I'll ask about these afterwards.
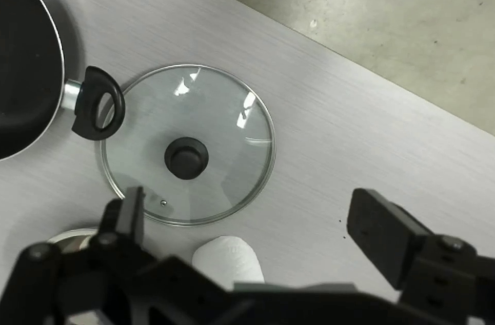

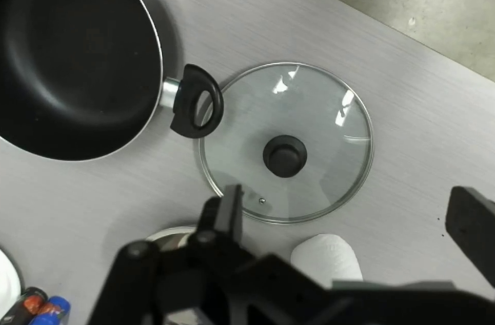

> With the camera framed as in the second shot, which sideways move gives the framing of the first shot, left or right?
right
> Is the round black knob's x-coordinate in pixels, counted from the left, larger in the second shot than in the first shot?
yes
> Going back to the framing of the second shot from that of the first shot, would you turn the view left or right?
left
